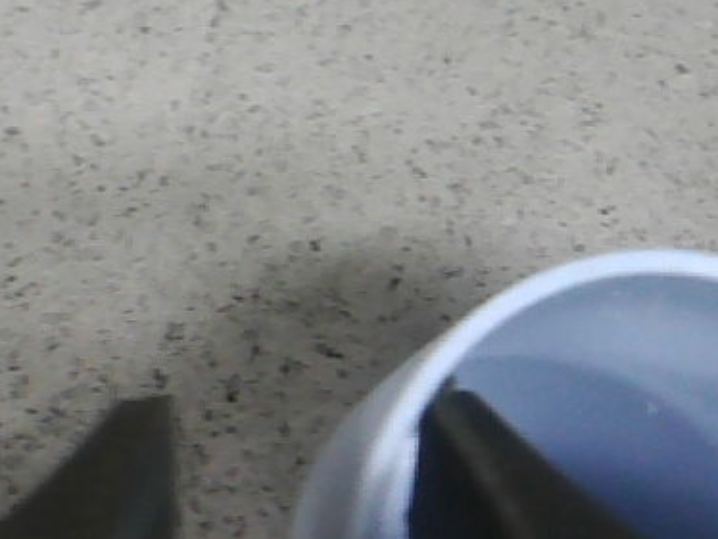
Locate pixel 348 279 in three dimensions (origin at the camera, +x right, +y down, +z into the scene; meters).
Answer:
(-0.002, 0.002, 0.215)

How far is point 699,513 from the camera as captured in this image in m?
0.162

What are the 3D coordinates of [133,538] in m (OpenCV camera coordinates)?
(-0.021, 0.026, 0.089)

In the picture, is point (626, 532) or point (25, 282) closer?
point (626, 532)

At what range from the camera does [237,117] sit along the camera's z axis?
218 millimetres

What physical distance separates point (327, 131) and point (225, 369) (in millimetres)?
62

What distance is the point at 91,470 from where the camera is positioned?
0.311 ft

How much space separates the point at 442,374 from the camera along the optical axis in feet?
0.411

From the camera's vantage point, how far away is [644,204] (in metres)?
0.239

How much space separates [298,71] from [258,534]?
106 millimetres

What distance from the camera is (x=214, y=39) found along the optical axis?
8.70 inches

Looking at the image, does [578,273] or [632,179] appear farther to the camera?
[632,179]

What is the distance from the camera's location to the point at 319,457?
0.201m

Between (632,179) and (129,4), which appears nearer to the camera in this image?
(129,4)

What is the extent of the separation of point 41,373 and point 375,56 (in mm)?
109

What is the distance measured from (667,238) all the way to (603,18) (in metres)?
0.060

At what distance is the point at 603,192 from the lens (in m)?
0.237

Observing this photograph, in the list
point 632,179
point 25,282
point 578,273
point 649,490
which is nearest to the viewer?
point 578,273

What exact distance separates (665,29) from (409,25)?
0.230ft

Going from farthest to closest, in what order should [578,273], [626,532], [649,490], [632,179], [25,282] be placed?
[632,179] → [25,282] → [649,490] → [578,273] → [626,532]

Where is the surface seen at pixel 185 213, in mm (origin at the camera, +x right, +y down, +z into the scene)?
(-39, -13, 209)

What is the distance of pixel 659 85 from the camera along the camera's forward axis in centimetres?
24.9
